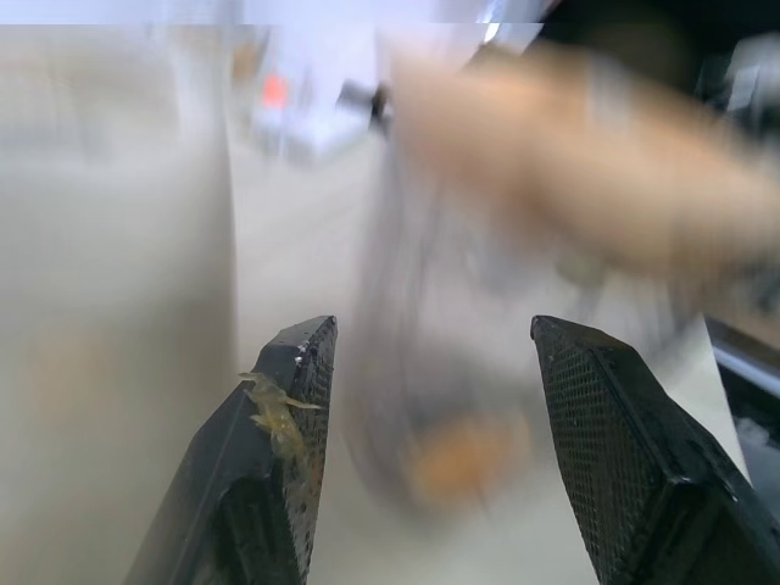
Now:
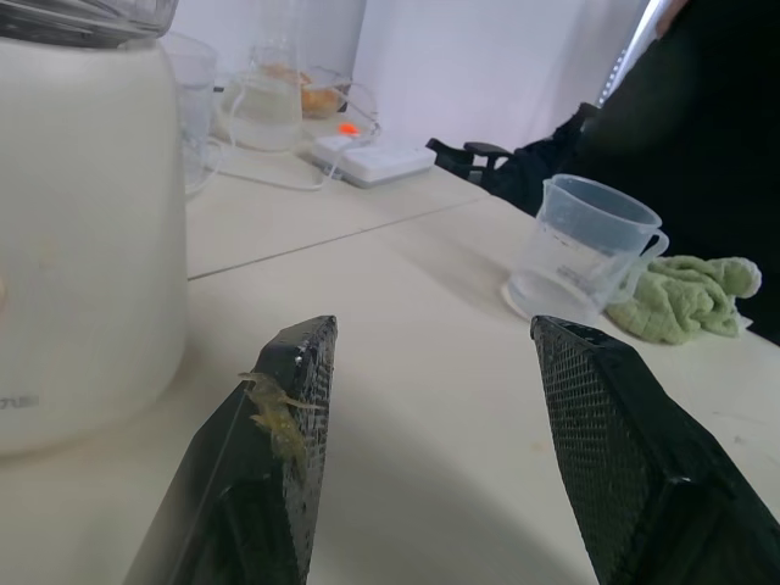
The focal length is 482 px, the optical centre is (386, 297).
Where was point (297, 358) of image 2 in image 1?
on the gripper
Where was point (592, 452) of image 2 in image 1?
on the gripper
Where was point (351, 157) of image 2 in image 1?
[296, 132]
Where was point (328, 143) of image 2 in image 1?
[267, 117]
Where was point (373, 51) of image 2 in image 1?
out of view
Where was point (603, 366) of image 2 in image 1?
on the gripper
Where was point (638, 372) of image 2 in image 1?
on the gripper
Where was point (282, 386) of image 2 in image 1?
on the gripper
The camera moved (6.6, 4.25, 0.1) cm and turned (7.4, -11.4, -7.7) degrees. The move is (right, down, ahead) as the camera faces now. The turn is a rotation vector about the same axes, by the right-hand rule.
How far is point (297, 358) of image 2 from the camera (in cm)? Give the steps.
Match in image 1: it moves with the camera, so can't triangulate
Estimated depth ≈ 7.3 cm
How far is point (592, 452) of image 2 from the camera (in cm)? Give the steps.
Match in image 1: it moves with the camera, so can't triangulate
Estimated depth ≈ 7.4 cm
